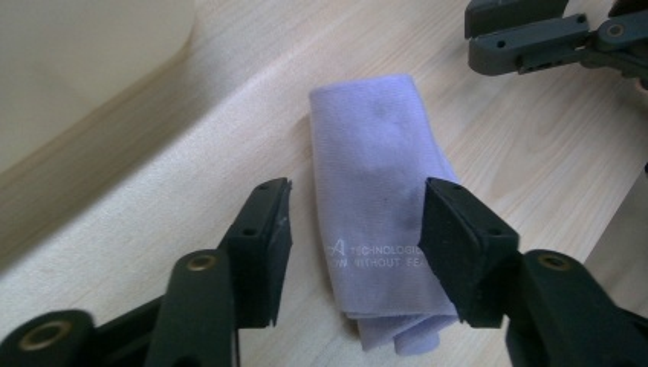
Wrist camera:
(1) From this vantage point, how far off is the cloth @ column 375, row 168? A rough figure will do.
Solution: 0.10 metres.
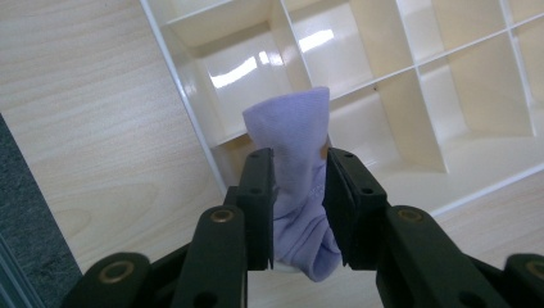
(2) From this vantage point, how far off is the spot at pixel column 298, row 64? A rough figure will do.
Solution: 0.15 metres.
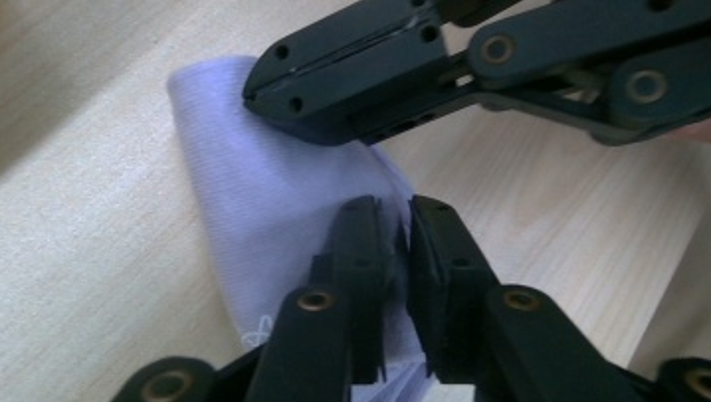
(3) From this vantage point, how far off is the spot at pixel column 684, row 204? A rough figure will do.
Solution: 0.18 metres.
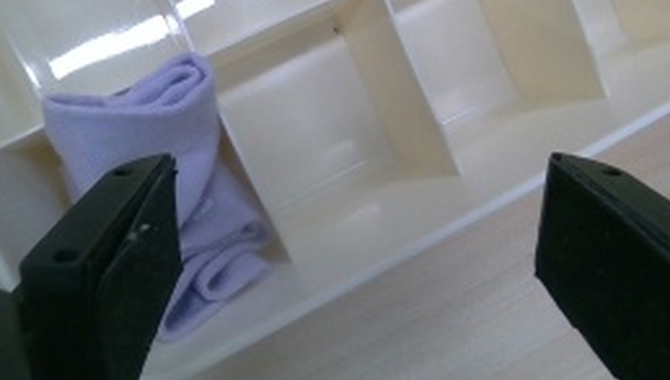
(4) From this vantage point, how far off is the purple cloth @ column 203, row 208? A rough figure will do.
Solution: 0.16 metres.
